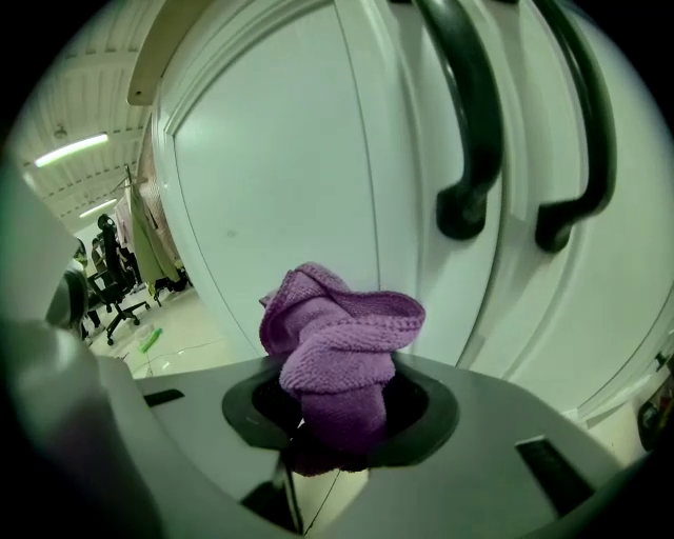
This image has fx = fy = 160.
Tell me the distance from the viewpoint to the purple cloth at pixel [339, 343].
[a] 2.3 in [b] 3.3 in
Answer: [a] 2.3 in
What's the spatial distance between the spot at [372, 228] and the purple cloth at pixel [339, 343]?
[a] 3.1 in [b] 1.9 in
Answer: [b] 1.9 in
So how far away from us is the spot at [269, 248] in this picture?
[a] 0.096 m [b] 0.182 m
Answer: [a] 0.096 m
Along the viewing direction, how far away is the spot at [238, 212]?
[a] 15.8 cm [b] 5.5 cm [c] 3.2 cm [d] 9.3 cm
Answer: [d] 9.3 cm
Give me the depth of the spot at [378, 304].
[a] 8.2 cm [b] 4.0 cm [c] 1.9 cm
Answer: [a] 8.2 cm
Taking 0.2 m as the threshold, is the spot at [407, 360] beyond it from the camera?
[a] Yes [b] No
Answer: [b] No
